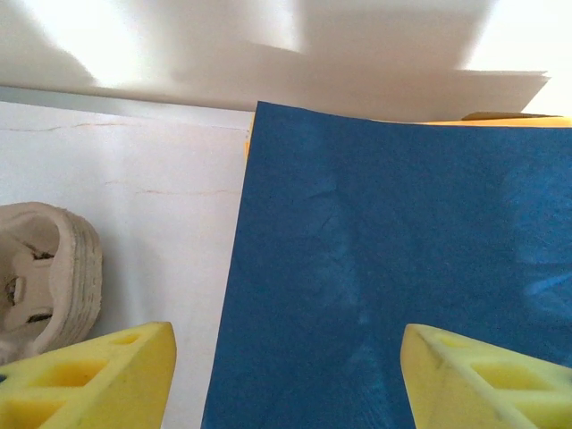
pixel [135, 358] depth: 72 millimeters
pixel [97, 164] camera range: 323 millimeters
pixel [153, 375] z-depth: 80 millimeters
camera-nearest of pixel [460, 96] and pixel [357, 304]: pixel [357, 304]
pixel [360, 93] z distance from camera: 288 millimeters
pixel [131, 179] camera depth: 315 millimeters
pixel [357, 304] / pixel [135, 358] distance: 146 millimeters
